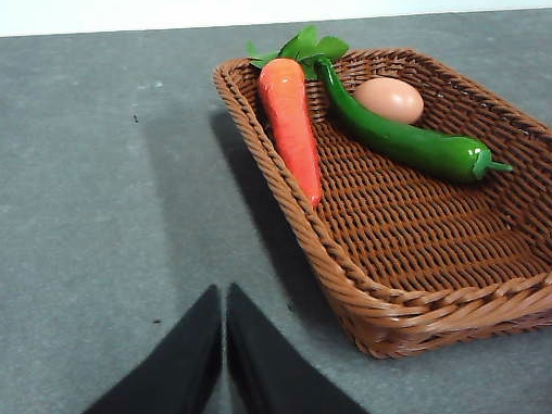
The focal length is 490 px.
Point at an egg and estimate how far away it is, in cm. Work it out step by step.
Location: (389, 98)
Edge pixels: (360, 86), (421, 110)
Apparent size = sqrt((421 - 360)^2 + (110 - 86)^2) = 66 px
Actual size ≈ 5.4 cm
Depth = focal length * actual size / apparent size = 490 * 5.4 / 66 = 40.1 cm
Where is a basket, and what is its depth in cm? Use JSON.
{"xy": [390, 245], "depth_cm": 30.7}
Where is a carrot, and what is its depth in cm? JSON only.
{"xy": [292, 125], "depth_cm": 35.9}
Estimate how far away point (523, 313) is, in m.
0.200
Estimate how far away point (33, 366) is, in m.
0.246
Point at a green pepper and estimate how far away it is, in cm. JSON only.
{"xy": [401, 140], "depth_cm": 37.2}
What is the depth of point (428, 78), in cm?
43.0
